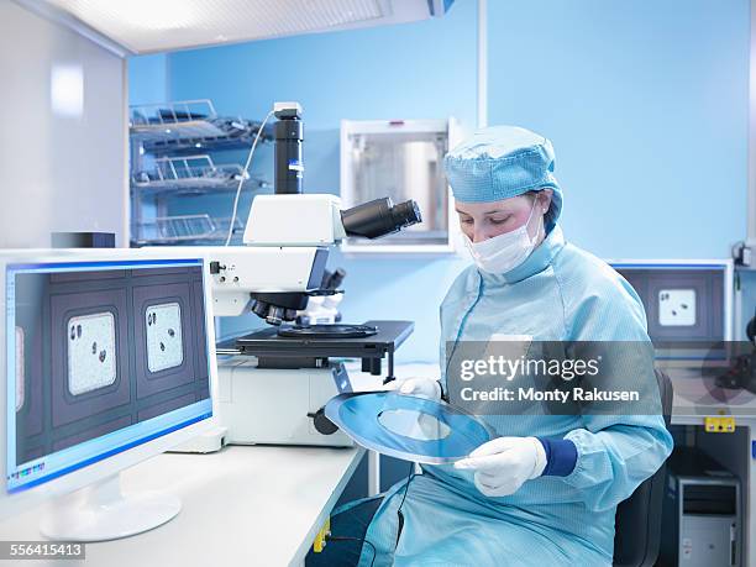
Please tell me the depth of the microscope at pixel (277,293) as seen from the camera. In cm, please. No need to be exact. Return JSON.
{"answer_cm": 205}
Determine whether the computer monitor at pixel (686,308) or the blue wafer disc at pixel (408,426) is closer to the camera. Return JSON.
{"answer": "blue wafer disc"}
Does the camera see the blue hairnet cap at pixel (503,167) at a greater distance than the point at (702,240)? Return JSON.
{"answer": false}
What's the depth to the blue gown sleeve at pixel (617,434) in cm? No need to be exact. Return JSON.
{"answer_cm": 177}
